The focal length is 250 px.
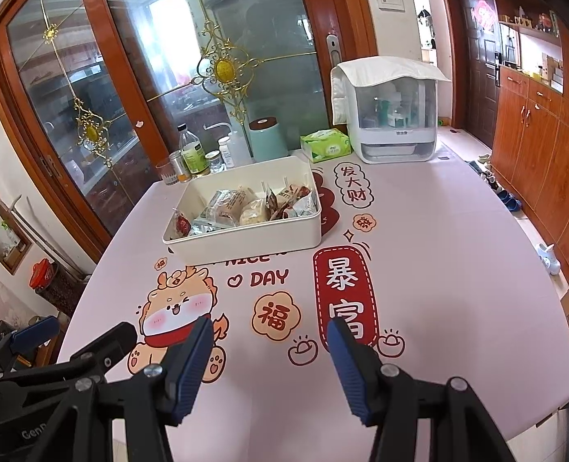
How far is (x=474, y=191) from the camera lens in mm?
518

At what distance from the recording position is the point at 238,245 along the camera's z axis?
1.515 feet

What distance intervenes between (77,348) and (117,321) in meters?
0.151

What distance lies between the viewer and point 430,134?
0.575 m

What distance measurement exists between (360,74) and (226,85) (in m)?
0.430

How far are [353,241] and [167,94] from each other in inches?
30.11

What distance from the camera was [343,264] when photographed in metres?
0.438

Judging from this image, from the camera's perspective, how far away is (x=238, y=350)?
1.149ft

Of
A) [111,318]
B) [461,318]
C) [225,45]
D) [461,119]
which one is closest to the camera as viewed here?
[461,318]

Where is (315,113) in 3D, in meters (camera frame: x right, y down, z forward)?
(0.110, -0.402, 0.783)

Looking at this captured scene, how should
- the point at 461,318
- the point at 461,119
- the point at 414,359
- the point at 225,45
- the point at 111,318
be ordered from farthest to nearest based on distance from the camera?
the point at 461,119 > the point at 225,45 > the point at 111,318 > the point at 461,318 > the point at 414,359

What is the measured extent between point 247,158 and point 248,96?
218 millimetres

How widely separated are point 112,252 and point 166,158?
41.1cm

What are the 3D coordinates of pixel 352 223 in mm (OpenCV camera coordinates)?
(143, -16, 510)

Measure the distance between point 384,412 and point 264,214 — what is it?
464 millimetres

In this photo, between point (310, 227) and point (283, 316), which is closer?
point (283, 316)

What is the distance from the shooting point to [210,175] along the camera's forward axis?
61.8 cm

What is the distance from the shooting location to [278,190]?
64.5 centimetres

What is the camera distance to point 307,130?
2.712 ft

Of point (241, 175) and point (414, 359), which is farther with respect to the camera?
point (241, 175)

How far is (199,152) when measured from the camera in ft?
2.534

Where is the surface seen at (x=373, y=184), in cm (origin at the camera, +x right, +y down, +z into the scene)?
(22.7, -12.1, 60.1)

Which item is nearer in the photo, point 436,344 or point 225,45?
point 436,344
